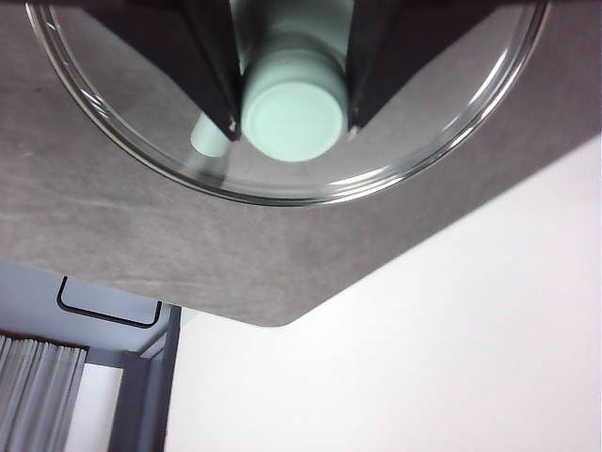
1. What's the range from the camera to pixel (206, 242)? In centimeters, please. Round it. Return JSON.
{"estimate_cm": 65}
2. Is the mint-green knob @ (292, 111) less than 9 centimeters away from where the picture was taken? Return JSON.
{"estimate": false}
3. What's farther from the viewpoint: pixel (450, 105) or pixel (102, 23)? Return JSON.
{"estimate": "pixel (450, 105)"}
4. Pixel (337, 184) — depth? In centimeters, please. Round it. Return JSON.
{"estimate_cm": 20}
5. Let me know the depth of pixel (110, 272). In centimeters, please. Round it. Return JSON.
{"estimate_cm": 72}
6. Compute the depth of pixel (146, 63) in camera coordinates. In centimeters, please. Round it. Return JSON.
{"estimate_cm": 18}
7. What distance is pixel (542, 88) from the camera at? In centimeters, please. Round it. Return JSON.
{"estimate_cm": 43}
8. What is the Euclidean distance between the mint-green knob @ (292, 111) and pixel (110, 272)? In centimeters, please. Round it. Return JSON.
{"estimate_cm": 69}
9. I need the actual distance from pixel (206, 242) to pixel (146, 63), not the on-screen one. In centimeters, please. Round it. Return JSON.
{"estimate_cm": 49}
